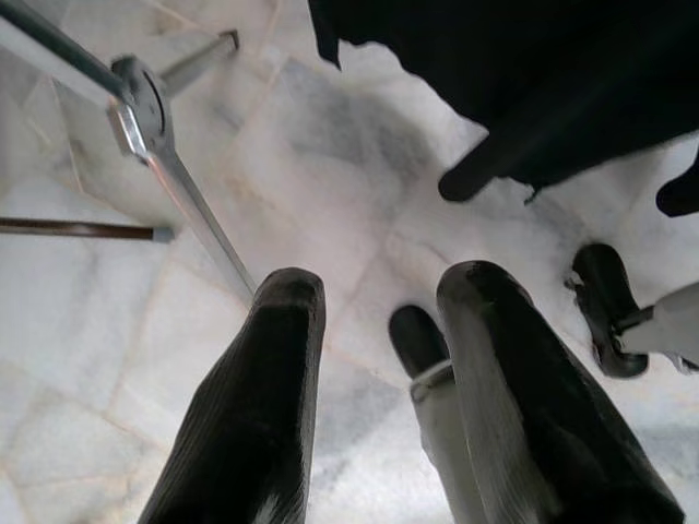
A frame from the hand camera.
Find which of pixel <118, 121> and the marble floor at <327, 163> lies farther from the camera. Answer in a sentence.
Of pixel <118, 121> and the marble floor at <327, 163>, the one farther from the camera is the marble floor at <327, 163>.
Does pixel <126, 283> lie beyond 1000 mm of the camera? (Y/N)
N
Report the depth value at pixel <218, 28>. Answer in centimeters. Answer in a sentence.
Pixel <218, 28> is at a depth of 65.7 cm.
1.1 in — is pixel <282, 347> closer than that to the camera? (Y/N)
N
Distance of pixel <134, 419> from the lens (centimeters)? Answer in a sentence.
Along the camera's viewing axis, pixel <134, 419> is 66.3 cm out.
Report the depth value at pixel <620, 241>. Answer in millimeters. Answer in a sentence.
Seen from the camera, pixel <620, 241> lies at a depth of 629 mm.
